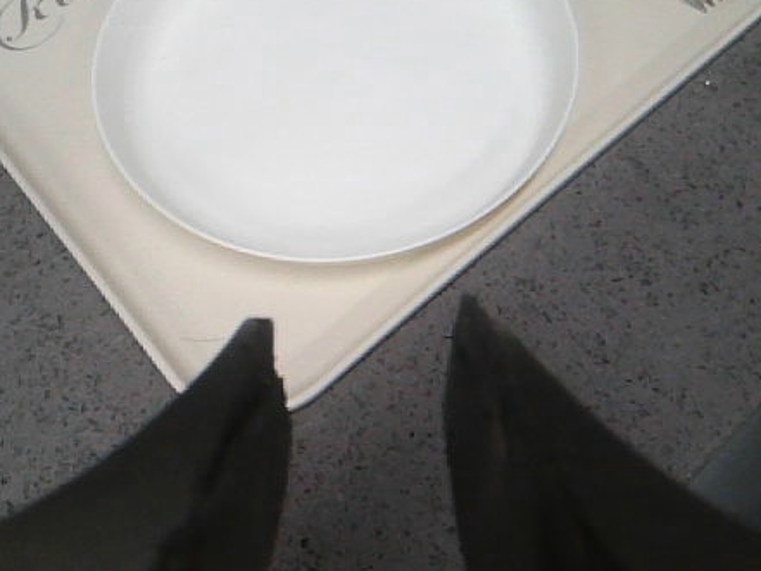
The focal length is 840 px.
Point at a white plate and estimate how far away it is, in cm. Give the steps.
Pixel: (335, 68)
Endpoints: (94, 71), (575, 71)
Span in the image = 575 - 94 = 481 px
True span ≈ 18.2 cm
Depth = focal length * true span / span in the image = 840 * 18.2 / 481 = 31.8 cm
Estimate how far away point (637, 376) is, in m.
0.273
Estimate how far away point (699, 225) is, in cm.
30.0
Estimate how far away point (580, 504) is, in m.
0.074
